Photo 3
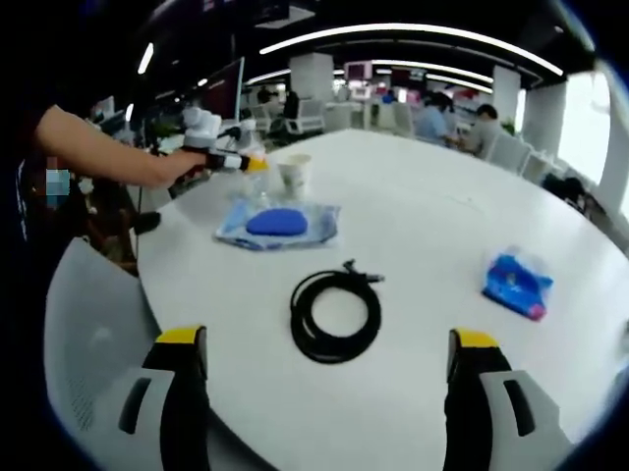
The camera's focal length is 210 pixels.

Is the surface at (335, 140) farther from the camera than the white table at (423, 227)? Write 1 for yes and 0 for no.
1
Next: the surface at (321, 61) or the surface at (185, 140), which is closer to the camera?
The surface at (185, 140) is closest.
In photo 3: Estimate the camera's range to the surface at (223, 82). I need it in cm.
I'd estimate 52.9 centimeters.
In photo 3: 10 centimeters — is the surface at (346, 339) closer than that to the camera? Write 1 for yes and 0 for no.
0
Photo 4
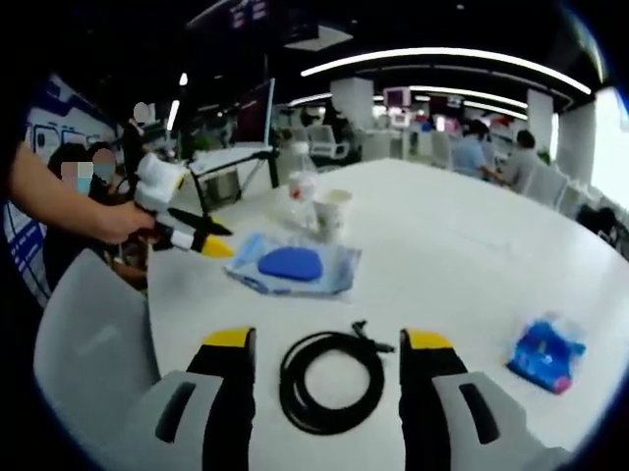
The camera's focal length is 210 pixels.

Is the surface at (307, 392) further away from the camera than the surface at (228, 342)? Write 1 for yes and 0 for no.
1
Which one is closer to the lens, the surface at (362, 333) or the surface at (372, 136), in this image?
The surface at (362, 333), it seems.
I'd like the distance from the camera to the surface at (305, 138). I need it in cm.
It's 335.1 centimeters away.
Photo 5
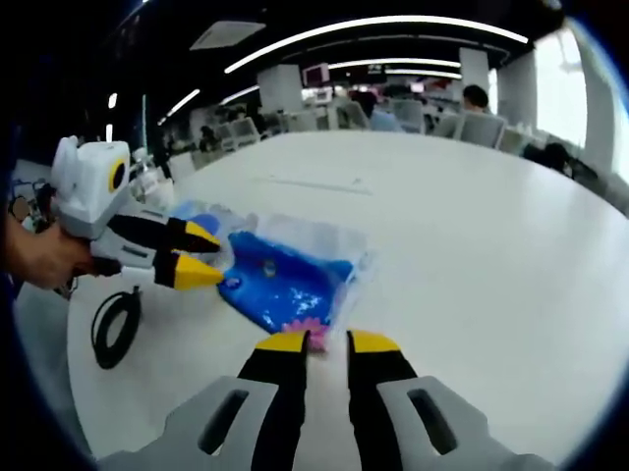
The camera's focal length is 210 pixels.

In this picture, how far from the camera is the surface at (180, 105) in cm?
Around 405.4 centimeters.
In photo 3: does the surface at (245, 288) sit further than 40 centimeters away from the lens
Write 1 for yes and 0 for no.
0
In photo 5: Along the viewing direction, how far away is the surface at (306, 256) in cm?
Around 16.5 centimeters.
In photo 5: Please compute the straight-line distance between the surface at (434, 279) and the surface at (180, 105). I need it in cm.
Roughly 700.8 centimeters in a straight line.
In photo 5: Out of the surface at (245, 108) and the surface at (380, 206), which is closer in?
The surface at (380, 206), I think.
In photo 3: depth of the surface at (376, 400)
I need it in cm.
Close to 14.7 centimeters.
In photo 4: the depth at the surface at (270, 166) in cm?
The depth is 81.3 centimeters.
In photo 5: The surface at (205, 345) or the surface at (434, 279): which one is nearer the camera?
Closer: the surface at (205, 345)
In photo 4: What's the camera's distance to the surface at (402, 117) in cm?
288.3 centimeters, roughly.
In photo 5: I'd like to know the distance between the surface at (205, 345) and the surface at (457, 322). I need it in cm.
Approximately 20.9 centimeters.
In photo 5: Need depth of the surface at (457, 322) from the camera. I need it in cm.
Looks like 13.0 centimeters.
